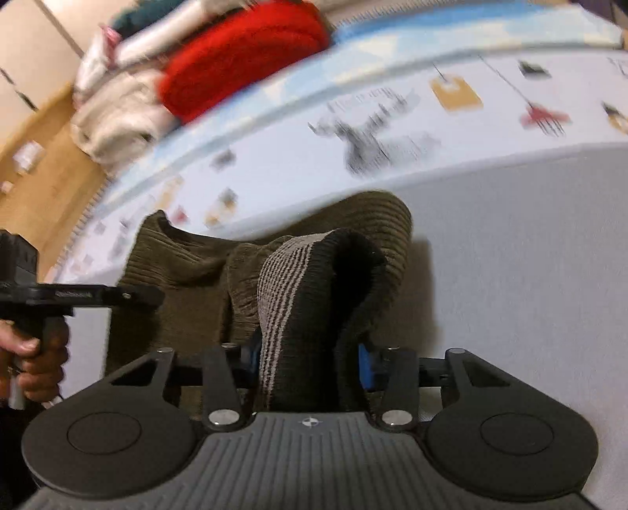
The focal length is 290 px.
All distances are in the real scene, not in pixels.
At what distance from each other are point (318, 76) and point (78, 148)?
1245 mm

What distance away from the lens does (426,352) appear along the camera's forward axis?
197 millimetres

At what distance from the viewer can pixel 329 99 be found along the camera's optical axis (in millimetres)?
521

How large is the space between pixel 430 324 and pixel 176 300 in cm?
22.8

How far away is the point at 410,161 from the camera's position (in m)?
0.321

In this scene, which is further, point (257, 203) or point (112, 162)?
point (112, 162)

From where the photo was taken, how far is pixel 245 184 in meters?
0.466

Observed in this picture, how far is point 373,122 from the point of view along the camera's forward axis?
40.3cm

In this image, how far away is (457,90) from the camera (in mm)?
362

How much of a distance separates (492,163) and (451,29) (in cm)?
59.0

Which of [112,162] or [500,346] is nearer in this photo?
[500,346]

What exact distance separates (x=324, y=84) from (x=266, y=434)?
2.226ft

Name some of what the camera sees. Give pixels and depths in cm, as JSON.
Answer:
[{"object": "red cushion", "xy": [243, 54], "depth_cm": 69.9}]

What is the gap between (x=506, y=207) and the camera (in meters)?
0.228

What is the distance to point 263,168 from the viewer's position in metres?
0.470

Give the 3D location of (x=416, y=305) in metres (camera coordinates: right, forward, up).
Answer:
(0.083, 0.222, -0.033)

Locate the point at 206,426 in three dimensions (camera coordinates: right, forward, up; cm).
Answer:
(-2.3, 5.4, -3.5)

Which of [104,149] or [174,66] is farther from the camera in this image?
[104,149]
